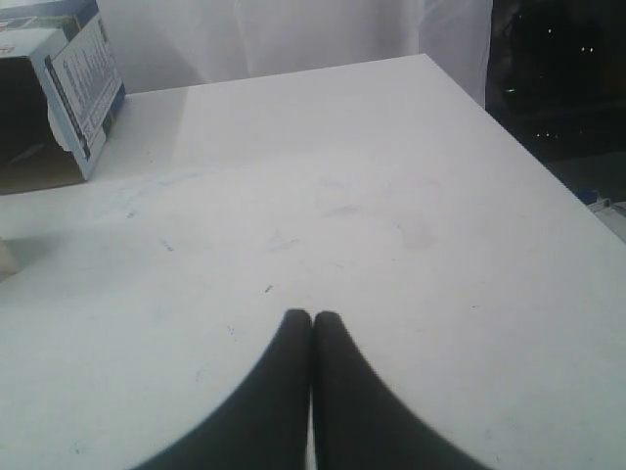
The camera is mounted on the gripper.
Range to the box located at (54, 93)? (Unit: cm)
Approx. 44.3 centimetres.
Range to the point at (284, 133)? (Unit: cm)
Approx. 54.1 centimetres.
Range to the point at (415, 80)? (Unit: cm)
Approx. 62.1 centimetres.
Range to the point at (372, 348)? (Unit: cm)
Approx. 29.2 centimetres.
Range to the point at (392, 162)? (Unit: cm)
Approx. 46.8 centimetres.
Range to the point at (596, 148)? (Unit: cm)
Approx. 127.3 centimetres.
